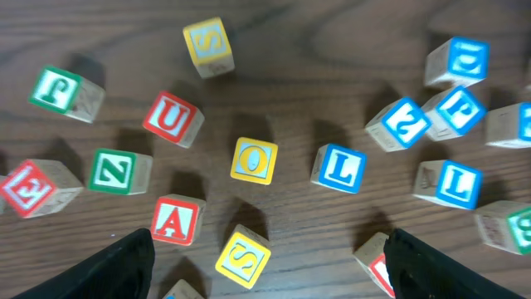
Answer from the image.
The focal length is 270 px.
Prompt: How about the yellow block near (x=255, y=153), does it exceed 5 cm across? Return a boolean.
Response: false

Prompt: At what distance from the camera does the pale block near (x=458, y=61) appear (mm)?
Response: 208

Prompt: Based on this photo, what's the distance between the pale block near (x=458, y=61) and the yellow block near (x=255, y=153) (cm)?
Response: 17.4

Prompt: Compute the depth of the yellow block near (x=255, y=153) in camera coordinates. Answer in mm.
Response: 193

